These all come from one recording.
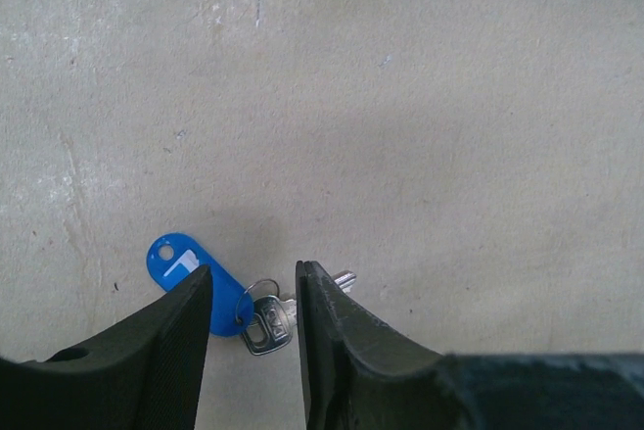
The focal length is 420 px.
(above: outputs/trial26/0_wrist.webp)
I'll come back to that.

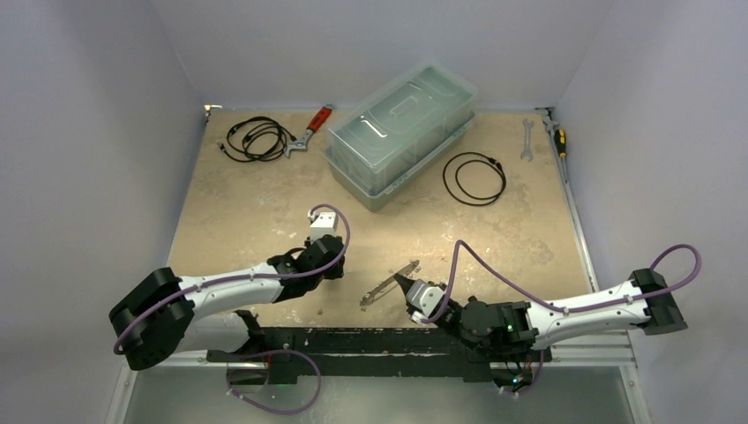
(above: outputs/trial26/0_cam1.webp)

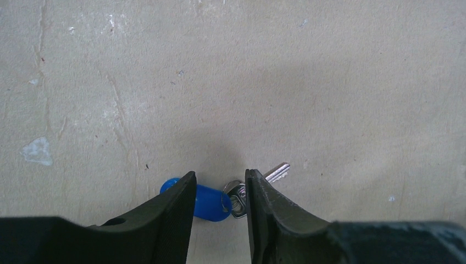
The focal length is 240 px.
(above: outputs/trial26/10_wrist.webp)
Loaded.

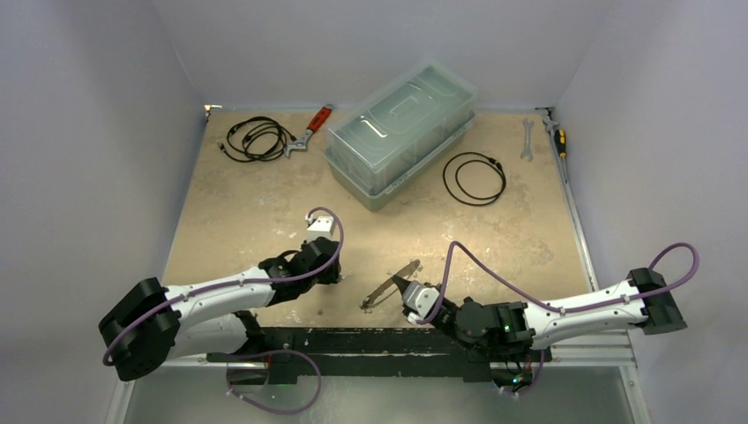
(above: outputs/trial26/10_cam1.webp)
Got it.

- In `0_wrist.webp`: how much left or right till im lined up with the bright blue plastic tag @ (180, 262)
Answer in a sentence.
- The left/right gap between the gripper fingers and the bright blue plastic tag @ (180, 262) measures 32 millimetres to the left.
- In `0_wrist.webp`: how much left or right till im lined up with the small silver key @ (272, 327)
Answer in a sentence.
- Laterally, the small silver key @ (272, 327) lies away from the gripper tips by 4 millimetres to the right.
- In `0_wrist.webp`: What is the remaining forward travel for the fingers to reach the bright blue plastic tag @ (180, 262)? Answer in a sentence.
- The axial distance from the jaws to the bright blue plastic tag @ (180, 262) is 10 millimetres.
